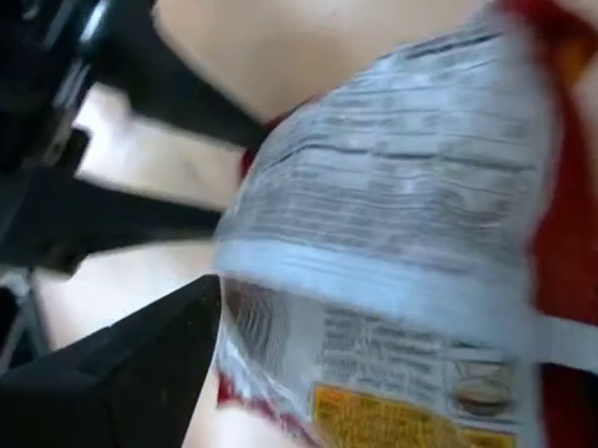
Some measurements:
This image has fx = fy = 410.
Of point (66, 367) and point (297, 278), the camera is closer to point (66, 367).
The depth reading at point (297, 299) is 3 inches.
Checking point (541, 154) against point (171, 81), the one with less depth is point (541, 154).
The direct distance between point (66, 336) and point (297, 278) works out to 10 inches.
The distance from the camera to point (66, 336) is 11 inches.
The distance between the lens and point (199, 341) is 4 inches.
